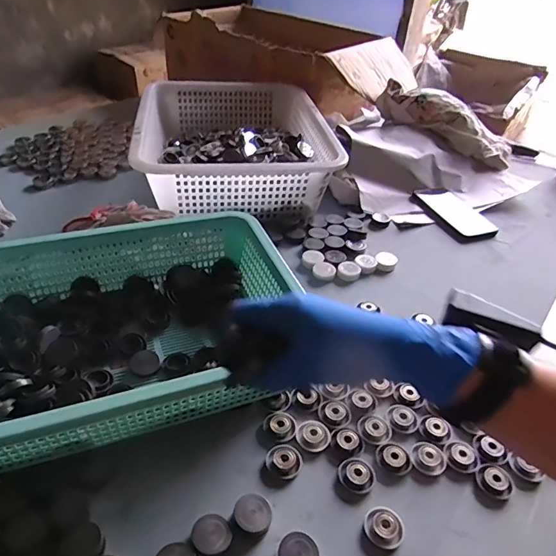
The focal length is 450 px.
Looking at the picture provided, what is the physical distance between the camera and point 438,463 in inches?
17.32

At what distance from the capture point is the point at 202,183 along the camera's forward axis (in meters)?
0.704

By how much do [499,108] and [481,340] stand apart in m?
1.812

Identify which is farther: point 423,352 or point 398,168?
point 398,168

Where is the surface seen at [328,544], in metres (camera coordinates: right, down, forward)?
(0.043, 0.225, 0.377)

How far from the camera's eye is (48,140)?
1004mm

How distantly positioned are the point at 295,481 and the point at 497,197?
2.430 ft

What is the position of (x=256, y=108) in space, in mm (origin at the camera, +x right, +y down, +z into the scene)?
(-51, -397, 1061)

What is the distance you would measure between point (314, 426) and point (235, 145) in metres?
0.561

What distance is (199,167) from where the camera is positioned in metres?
0.682

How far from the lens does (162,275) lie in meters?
0.605

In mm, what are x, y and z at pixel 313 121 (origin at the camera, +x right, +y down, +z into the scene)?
(70, -303, 878)

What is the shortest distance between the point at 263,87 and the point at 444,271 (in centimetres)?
60.2

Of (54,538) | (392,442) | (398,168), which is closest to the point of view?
(54,538)

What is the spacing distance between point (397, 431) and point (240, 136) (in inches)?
23.54

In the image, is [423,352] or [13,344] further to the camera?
[13,344]

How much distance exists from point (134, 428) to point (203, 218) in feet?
0.930

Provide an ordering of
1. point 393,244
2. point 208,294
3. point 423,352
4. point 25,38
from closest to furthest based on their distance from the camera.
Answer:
point 423,352, point 208,294, point 393,244, point 25,38

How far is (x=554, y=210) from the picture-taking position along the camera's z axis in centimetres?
93.4

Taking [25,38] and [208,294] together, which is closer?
[208,294]

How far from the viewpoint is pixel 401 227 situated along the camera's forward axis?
0.813m

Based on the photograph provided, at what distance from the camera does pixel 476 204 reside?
899 mm

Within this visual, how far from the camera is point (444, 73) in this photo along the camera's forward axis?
190.8cm
